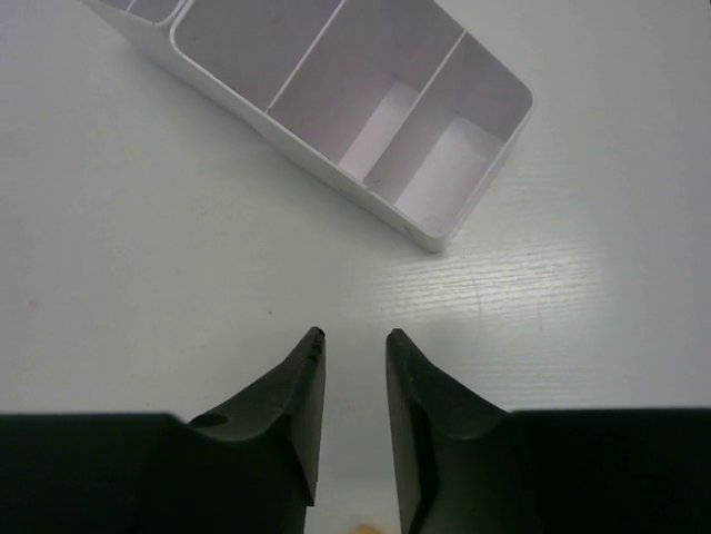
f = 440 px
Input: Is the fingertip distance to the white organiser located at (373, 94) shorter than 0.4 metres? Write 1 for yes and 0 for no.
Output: 1
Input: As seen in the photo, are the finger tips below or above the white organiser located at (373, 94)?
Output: below
